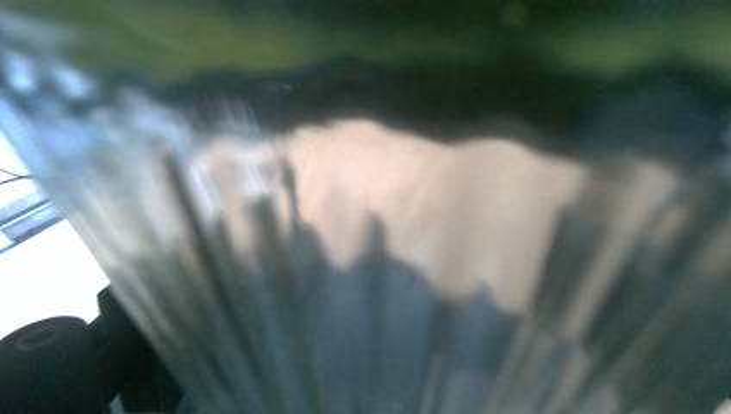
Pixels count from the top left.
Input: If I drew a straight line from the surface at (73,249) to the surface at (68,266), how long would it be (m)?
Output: 0.019m
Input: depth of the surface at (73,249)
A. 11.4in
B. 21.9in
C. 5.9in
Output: A.
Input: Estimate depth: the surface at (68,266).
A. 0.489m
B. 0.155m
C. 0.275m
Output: C.
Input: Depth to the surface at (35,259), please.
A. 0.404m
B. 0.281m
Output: B.
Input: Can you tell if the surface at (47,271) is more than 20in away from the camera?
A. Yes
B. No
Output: B.
